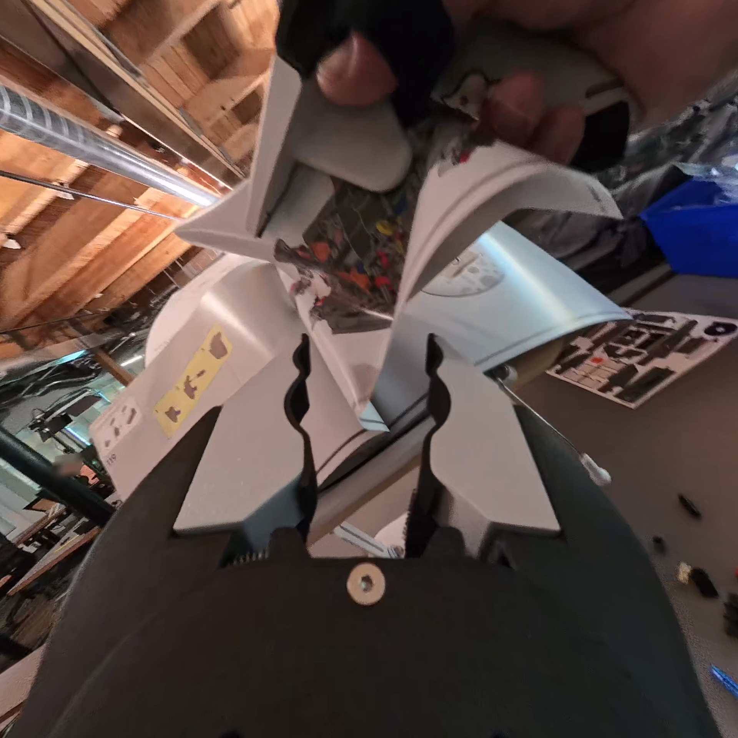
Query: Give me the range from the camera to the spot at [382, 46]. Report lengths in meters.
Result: From the viewpoint of this photo, the spot at [382, 46] is 0.097 m away.
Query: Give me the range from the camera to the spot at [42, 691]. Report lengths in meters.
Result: From the viewpoint of this photo, the spot at [42, 691] is 0.042 m away.
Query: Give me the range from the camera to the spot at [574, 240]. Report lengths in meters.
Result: From the viewpoint of this photo, the spot at [574, 240] is 0.473 m away.
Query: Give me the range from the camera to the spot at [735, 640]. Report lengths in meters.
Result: From the viewpoint of this photo, the spot at [735, 640] is 0.176 m away.
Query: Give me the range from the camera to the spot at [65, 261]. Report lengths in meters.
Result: From the viewpoint of this photo, the spot at [65, 261] is 3.972 m away.
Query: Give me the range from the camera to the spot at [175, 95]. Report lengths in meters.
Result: From the viewpoint of this photo, the spot at [175, 95] is 3.385 m away.
